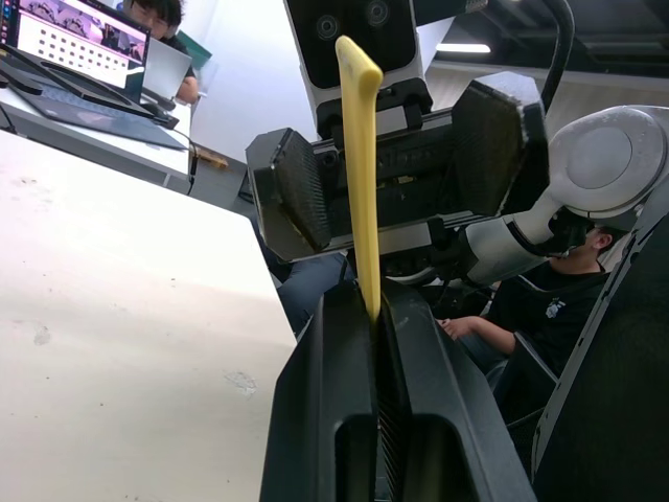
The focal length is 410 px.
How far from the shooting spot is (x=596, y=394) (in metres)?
0.21

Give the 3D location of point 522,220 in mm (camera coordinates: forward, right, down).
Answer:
(270, 127, -22)

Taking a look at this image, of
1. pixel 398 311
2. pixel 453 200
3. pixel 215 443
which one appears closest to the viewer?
pixel 398 311

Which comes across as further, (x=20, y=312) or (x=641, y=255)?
(x=20, y=312)

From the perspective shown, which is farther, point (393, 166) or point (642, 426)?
point (642, 426)

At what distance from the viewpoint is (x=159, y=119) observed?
108.4 cm

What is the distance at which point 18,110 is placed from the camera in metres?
0.71

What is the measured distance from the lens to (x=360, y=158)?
0.07 metres

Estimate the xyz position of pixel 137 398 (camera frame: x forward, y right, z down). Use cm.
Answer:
(26.4, -12.4, 9.4)

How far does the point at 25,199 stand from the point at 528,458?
503 mm

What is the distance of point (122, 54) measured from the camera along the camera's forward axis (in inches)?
39.07

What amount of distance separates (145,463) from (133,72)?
1.06m

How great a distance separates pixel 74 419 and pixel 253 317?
0.680 feet

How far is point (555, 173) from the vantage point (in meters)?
0.25

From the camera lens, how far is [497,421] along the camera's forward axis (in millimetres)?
61

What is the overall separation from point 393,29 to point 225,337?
0.979ft

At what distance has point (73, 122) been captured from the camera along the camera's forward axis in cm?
76.9
